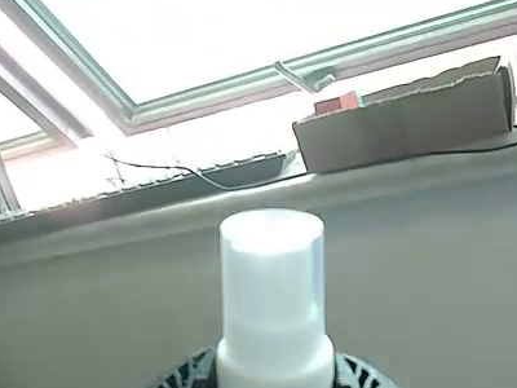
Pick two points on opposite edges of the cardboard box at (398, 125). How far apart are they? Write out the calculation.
Actual size ~ 17.9 cm
Opposite edges: (303, 155), (513, 91)
Size in the image = sqrt((513 - 303)**2 + (155 - 91)**2) = 220 px
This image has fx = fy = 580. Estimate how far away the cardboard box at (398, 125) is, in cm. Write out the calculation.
Depth = focal length * actual size / size in the image = 580 * 17.9 / 220 = 47.2 cm
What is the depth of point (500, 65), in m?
0.43
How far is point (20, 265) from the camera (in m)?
0.71
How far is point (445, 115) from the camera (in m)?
0.45
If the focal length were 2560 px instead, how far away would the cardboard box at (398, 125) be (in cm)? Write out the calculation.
Depth = focal length * actual size / size in the image = 2560 * 17.9 / 220 = 208.3 cm
